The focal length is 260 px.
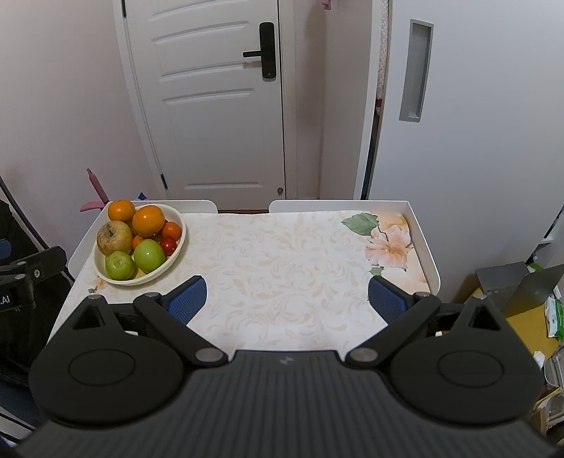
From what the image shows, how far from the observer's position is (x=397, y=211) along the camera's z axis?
0.484 meters

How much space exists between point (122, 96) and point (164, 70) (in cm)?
25.8

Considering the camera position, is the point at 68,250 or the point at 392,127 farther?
the point at 68,250

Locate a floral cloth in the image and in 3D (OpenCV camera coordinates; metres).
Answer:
(282, 254), at (-0.006, 0.057, 0.439)

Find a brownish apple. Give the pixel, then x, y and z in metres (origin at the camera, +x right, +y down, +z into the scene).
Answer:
[114, 237], at (-0.298, 0.030, 0.387)

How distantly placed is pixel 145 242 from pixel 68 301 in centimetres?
20.5

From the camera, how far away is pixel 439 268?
2.508ft

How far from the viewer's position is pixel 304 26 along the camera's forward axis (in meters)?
0.913

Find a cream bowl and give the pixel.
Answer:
(176, 254)

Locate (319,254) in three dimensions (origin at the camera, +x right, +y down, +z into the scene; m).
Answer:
(0.057, 0.058, 0.435)

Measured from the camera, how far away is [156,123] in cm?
123.1

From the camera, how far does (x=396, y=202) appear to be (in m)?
0.473

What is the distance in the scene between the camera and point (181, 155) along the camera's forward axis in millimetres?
1373

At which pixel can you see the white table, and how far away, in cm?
[421,243], 40.8 cm

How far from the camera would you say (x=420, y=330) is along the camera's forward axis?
0.068 m

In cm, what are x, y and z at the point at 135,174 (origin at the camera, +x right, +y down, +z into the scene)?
(-82.0, -25.0, 125.0)

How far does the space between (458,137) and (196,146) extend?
4.108 ft

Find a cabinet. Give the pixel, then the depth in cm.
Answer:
(458,123), 43.0 cm

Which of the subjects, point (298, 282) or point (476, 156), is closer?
point (298, 282)

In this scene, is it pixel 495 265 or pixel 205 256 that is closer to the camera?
pixel 205 256

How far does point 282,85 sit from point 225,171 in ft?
1.932

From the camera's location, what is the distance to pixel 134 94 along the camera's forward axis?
110.1cm
